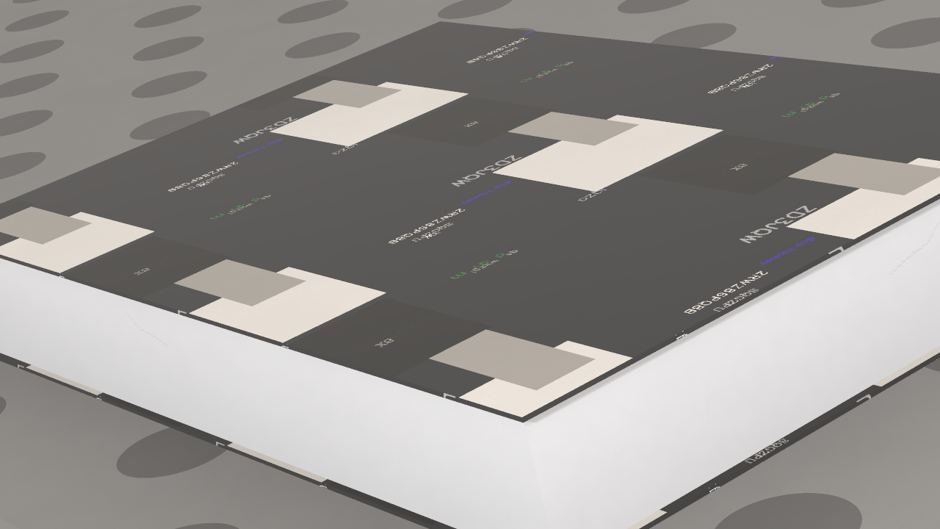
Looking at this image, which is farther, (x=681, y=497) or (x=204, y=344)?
(x=204, y=344)

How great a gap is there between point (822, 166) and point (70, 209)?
185mm

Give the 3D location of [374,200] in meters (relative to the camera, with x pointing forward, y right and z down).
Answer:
(0.511, -0.020, -0.014)

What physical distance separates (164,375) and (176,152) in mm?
101

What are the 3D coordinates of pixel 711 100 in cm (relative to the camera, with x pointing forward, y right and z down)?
(52.3, 5.3, -3.6)

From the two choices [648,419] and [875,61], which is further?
[875,61]

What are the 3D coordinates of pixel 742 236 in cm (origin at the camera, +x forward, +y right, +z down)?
(44.0, 5.0, -0.5)

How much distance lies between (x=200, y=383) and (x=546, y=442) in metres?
0.111

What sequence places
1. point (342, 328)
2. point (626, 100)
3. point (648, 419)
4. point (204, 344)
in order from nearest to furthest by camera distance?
point (648, 419)
point (342, 328)
point (204, 344)
point (626, 100)

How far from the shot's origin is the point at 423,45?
0.624m

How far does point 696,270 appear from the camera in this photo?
0.430 metres

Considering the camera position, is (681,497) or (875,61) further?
(875,61)

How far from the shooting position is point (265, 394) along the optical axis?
0.461 metres

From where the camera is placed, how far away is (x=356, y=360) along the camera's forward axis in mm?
426

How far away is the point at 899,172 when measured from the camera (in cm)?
45.3

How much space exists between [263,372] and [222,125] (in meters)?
0.150

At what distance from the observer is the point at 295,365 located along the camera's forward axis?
446 millimetres

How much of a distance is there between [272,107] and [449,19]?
18.0 centimetres

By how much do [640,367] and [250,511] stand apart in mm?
89

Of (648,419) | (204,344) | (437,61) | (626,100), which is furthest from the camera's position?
(437,61)

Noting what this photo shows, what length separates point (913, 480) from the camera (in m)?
0.401

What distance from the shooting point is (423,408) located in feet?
1.358

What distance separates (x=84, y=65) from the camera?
83.0cm
